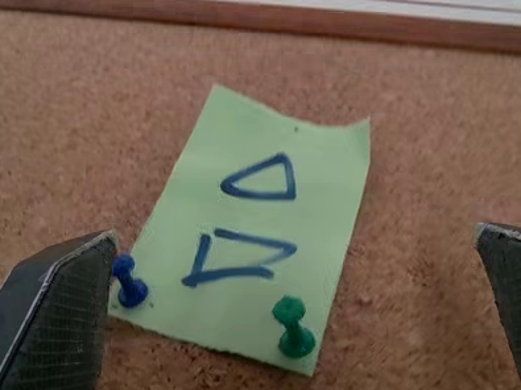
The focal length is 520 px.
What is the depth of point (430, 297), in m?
0.120
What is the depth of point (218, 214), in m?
0.139
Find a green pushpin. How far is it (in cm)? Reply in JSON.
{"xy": [292, 327], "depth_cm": 11.1}
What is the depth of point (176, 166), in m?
0.152
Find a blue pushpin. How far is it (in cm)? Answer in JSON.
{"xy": [131, 283], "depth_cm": 12.0}
